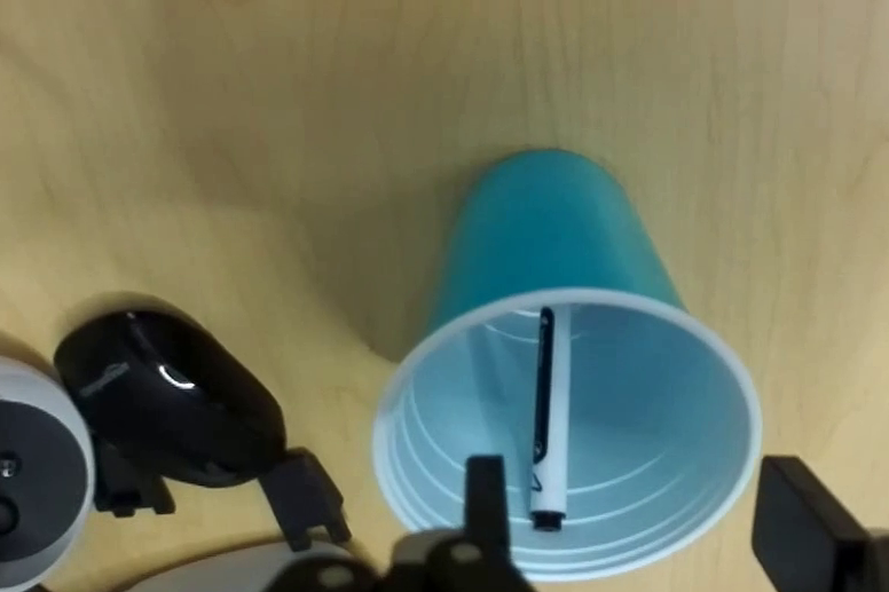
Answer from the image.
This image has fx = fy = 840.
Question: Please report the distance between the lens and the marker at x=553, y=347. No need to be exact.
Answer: 27 centimetres

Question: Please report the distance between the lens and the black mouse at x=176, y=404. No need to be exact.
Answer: 31 centimetres

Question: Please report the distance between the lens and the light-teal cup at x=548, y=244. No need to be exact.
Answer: 21 centimetres

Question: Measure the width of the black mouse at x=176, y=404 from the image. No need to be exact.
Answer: 6 centimetres

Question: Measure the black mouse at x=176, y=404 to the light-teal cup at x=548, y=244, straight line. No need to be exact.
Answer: 17 centimetres

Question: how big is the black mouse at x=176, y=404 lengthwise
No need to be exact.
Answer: 9 centimetres

